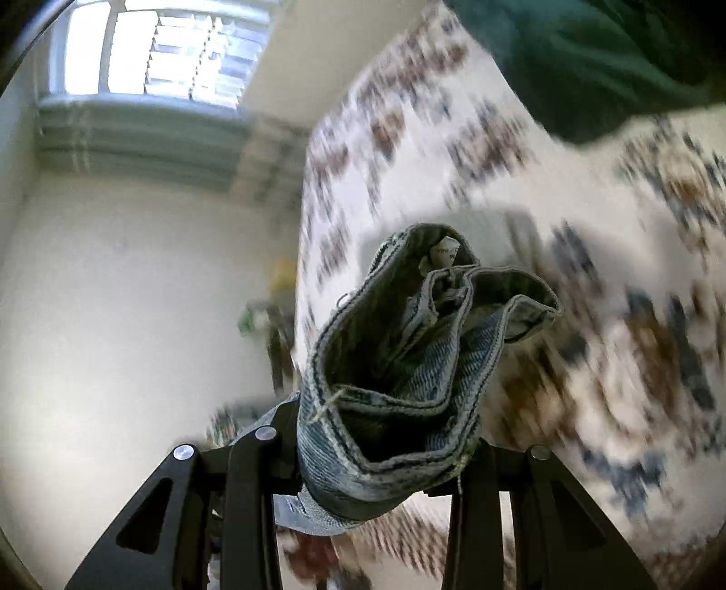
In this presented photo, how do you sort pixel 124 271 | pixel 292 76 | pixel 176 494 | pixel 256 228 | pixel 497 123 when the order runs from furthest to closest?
pixel 256 228
pixel 124 271
pixel 292 76
pixel 497 123
pixel 176 494

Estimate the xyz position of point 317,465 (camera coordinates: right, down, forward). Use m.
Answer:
(-0.011, 0.041, 0.063)

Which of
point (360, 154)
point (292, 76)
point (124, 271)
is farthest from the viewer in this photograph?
point (124, 271)

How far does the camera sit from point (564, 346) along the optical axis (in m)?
0.280

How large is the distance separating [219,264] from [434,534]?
2024 millimetres

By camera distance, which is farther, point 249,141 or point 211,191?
point 211,191

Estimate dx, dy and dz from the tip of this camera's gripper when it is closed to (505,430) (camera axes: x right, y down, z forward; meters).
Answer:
(0.201, 0.134, 0.196)

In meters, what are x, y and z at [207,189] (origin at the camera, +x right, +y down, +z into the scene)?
(-1.152, -0.890, 1.730)

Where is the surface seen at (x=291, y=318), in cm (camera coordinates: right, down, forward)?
(-44.1, 6.9, 174.6)

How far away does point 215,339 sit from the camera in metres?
1.722

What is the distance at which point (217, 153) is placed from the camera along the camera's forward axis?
1462mm

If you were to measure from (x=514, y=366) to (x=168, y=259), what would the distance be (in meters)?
2.068

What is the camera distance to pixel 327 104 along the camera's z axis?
1294 millimetres

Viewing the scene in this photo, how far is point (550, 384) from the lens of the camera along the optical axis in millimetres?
287

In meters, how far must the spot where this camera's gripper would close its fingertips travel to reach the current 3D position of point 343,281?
0.637

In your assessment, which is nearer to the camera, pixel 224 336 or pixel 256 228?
pixel 224 336

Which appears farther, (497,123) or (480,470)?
(497,123)

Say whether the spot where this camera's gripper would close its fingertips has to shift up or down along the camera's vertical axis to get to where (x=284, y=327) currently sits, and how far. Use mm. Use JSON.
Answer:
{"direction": "down", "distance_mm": 90}

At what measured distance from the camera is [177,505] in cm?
4.5

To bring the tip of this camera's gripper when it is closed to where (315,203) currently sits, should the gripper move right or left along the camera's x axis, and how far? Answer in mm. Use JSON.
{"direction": "left", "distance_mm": 180}

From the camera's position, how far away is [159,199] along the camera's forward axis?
161.0 cm

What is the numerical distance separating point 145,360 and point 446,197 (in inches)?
73.98

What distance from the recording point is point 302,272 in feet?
3.356

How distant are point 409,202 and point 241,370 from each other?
1.663m

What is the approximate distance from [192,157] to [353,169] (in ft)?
4.577

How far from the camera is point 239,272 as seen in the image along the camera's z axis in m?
1.928

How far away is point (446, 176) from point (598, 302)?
36.6 cm
